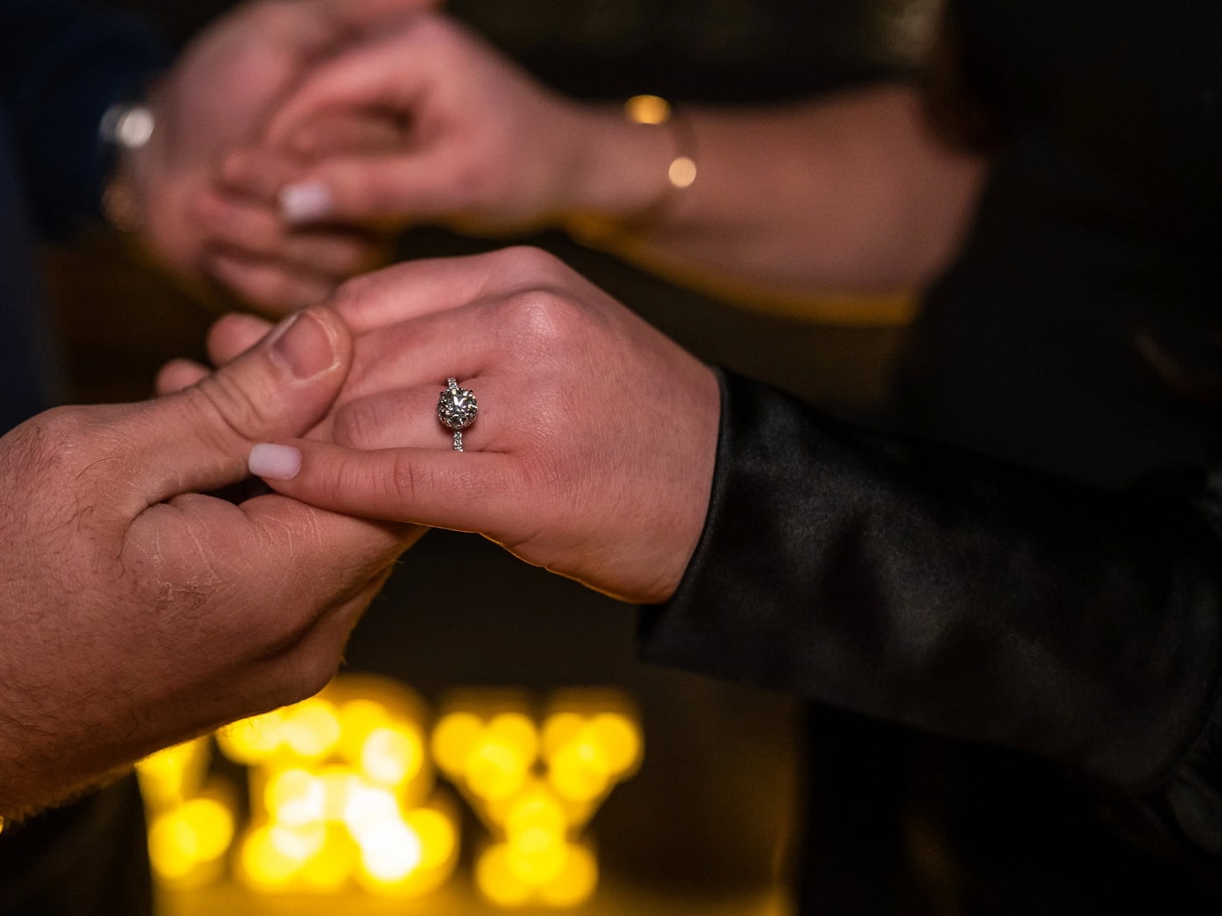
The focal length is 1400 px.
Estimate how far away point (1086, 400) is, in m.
0.400
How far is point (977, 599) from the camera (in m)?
0.310
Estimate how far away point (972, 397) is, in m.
0.431
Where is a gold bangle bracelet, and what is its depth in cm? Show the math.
Pixel: (675, 162)
Edge pixels: (661, 220), (663, 97)
Size in pixels = √((663 - 661)² + (220 - 97)²) = 123 px
Actual size ≈ 4.6 cm
Depth = focal length × actual size / size in pixels = 1400 × 4.6 / 123 = 52.4 cm
